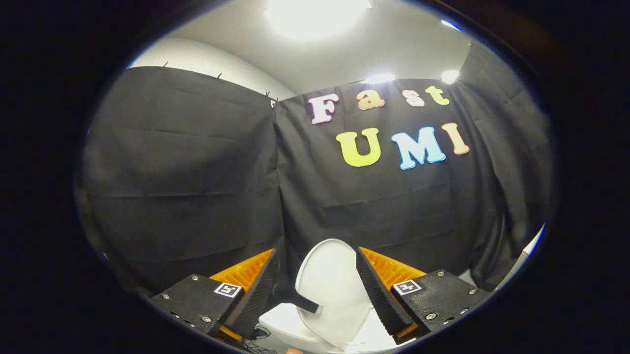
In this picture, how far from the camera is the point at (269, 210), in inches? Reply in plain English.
The camera sees the point at (269, 210) at a depth of 41.4 in.

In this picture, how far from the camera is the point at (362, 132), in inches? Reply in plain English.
The camera sees the point at (362, 132) at a depth of 45.7 in.

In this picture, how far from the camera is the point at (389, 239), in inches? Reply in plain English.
The camera sees the point at (389, 239) at a depth of 38.0 in.

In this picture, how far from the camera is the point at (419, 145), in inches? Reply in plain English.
The camera sees the point at (419, 145) at a depth of 39.4 in.

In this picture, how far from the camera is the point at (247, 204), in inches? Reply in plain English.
The camera sees the point at (247, 204) at a depth of 36.8 in.

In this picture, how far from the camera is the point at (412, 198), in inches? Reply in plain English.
The camera sees the point at (412, 198) at a depth of 37.8 in.

